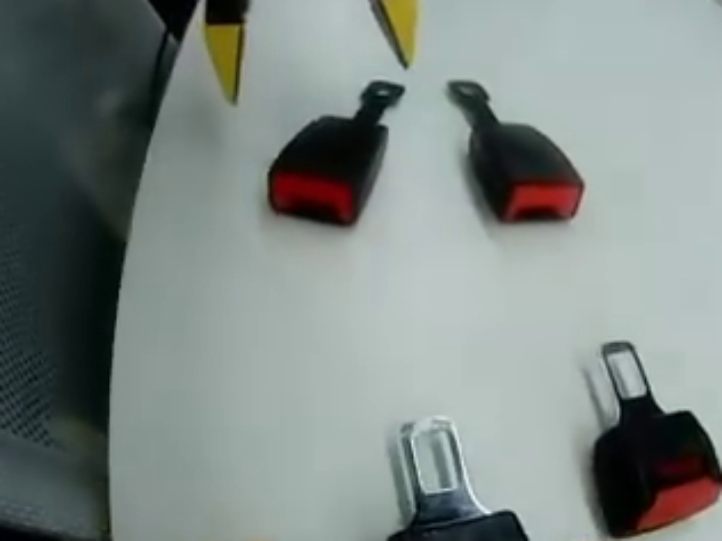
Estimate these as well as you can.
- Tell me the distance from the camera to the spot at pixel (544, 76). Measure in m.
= 0.393
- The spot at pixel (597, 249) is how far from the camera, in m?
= 0.265
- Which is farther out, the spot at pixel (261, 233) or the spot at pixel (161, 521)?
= spot at pixel (261, 233)
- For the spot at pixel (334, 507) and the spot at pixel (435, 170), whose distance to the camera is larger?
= spot at pixel (435, 170)
